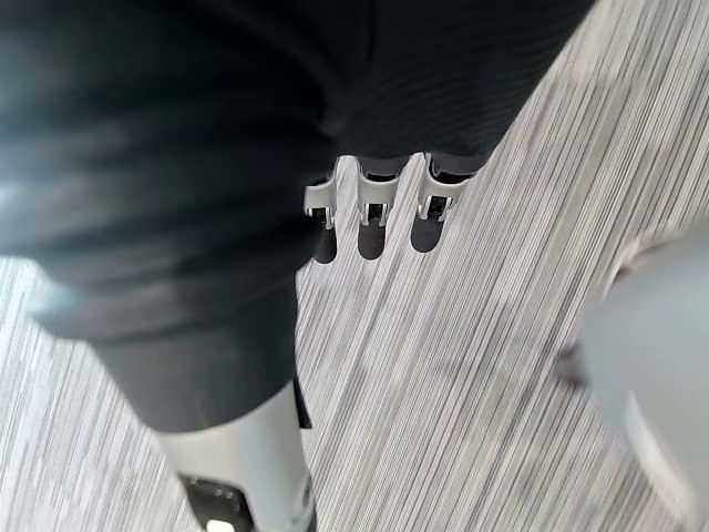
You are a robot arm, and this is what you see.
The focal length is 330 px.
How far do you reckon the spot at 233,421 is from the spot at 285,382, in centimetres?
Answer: The distance is about 1.2 cm.
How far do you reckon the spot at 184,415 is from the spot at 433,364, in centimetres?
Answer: The distance is about 57.5 cm.
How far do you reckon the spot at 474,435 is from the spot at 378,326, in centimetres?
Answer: The distance is about 24.0 cm.
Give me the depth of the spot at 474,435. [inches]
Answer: 21.7 in from the camera.
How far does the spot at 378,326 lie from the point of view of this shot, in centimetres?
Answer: Roughly 63.9 cm.
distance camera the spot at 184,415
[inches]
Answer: The depth is 2.3 in.
